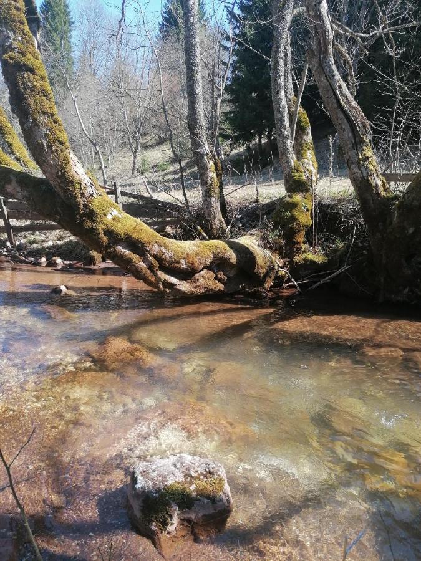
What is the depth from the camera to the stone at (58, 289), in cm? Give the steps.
Edge pixels: (50, 292), (68, 289)
Actual span across the view ≈ 41.2 cm
Span in the image = sqrt((68 - 50)^2 + (292 - 289)^2) = 18 px
Focal length ≈ 380 px
Depth = focal length * actual span / span in the image = 380 * 41.2 / 18 = 869.8 cm
